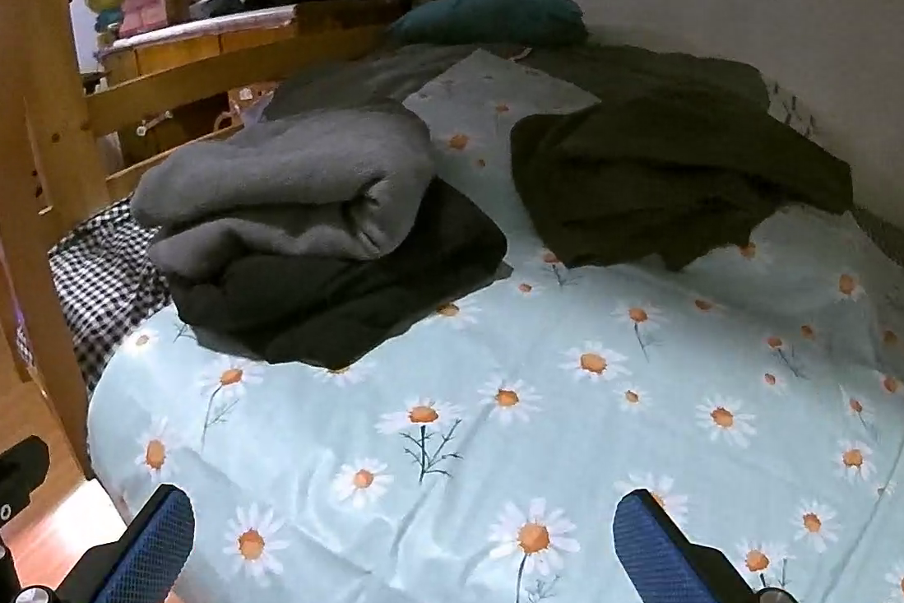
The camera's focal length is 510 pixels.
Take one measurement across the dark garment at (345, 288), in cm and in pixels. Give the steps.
Physical span ≈ 32.4 cm
Endpoints: (200, 342), (501, 232)
Span in pixels = √((501 - 200)² + (342 - 232)²) = 320 px
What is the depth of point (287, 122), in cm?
51.5
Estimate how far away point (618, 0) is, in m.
0.948
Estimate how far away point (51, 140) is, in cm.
53.3
